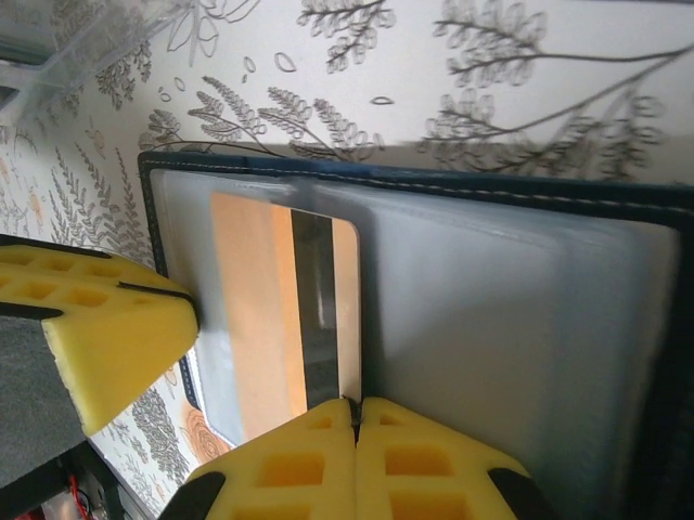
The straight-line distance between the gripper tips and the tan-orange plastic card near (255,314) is 3.7cm.
